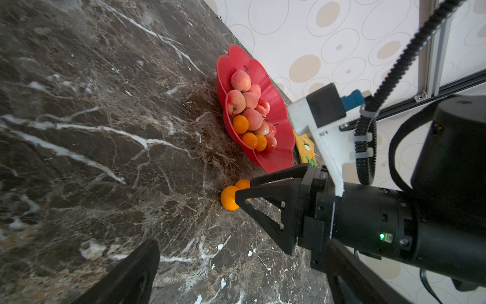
Q1. Does the red bowl at <272, 158> lie on the left-hand or right-hand side of the gripper?
A1. Right.

Q2. Sideways move to line up with the orange fruit at <228, 203>, please.
A2. Left 0.7 inches.

Q3. How far is the orange fruit at <228, 203> in front of your fingers, counting only the gripper's forward direction?
A3. ~4.7 inches.

